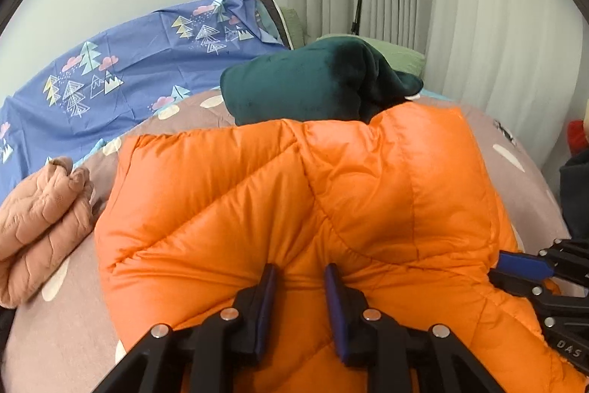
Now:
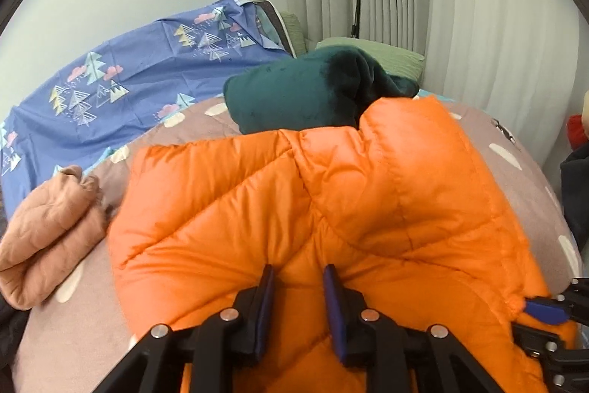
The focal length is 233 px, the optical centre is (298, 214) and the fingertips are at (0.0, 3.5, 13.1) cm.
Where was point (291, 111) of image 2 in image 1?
[291, 102]
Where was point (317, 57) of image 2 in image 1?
[321, 47]
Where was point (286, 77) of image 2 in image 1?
[287, 67]
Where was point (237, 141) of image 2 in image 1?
[237, 132]
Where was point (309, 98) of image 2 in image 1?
[312, 89]
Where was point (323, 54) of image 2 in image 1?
[328, 44]
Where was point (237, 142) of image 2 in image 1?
[238, 134]
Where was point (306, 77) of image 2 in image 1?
[308, 68]
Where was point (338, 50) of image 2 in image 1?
[344, 40]
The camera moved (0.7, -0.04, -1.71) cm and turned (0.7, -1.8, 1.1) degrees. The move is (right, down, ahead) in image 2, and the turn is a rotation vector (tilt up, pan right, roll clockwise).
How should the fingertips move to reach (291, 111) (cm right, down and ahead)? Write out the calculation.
In image 1: (291, 102)
Lens distortion: small
Without the rotation = (291, 102) rotated by (-0.7, 1.8, -1.1) degrees = (296, 106)
Disparity in x = 296 - 291 = 5 px, too small to triangulate
Depth by eye ≈ 28.6 cm
Right of the camera ≈ -0.9 cm
Down from the camera ≈ -13.6 cm
From the fingertips = (right, down, depth) - fingertips = (-0.9, -13.6, 28.6) - (0.0, 3.5, 13.1) = (-0.9, -17.1, 15.5) cm
Between the fingers? no
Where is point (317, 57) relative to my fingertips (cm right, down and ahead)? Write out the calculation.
In image 1: (321, 47)
Lens distortion: too large to triangulate
Depth by eye ≈ 24.4 cm
Right of the camera ≈ 2.4 cm
Down from the camera ≈ -19.8 cm
From the fingertips = (right, down, depth) - fingertips = (2.4, -19.8, 24.4) - (0.0, 3.5, 13.1) = (2.4, -23.3, 11.3) cm
Between the fingers? no
